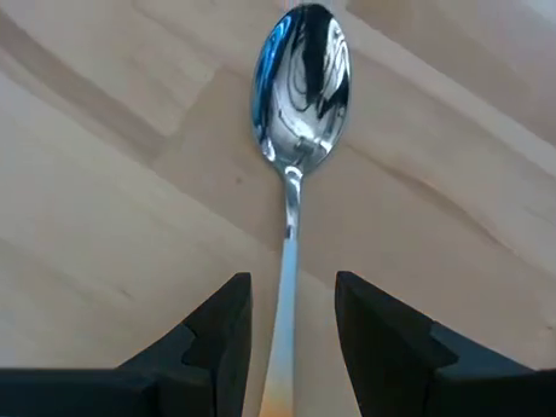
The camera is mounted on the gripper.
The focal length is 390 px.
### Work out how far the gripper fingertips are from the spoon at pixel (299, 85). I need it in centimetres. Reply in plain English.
From the end effector fingertips to the spoon at pixel (299, 85) it is 7 centimetres.

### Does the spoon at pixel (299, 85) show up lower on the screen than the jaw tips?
No.

